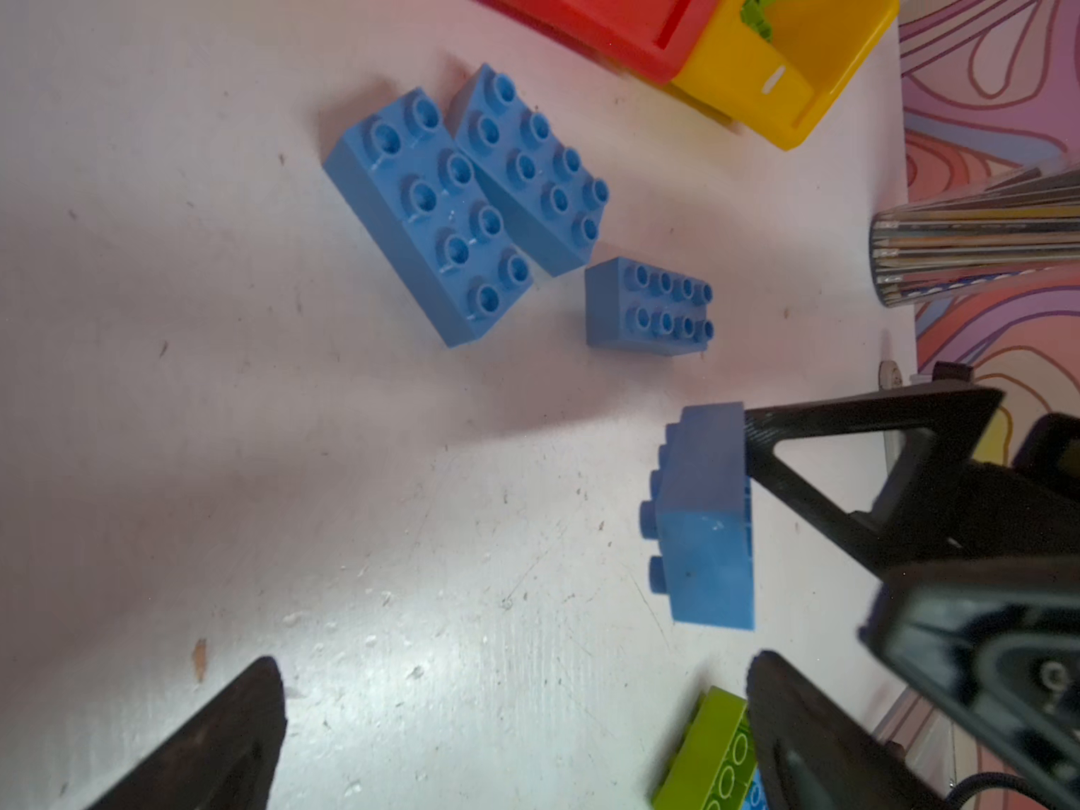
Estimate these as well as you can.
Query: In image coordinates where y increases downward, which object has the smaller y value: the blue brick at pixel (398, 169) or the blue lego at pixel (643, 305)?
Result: the blue brick
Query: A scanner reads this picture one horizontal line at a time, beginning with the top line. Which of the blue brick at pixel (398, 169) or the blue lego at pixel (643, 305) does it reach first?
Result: the blue brick
